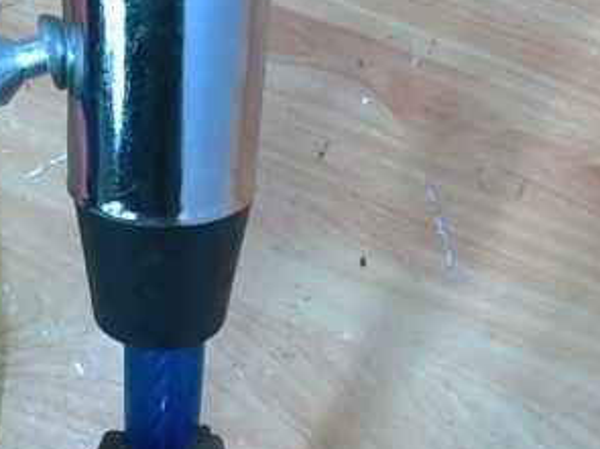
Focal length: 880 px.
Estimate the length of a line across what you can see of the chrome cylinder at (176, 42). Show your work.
Real span ≈ 2.1 cm
Edges: (82, 42), (265, 42)
Span in the image = 265 - 82 = 183 px
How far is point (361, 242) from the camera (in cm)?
23.2
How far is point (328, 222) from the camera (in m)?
0.233
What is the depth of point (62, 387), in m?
0.249
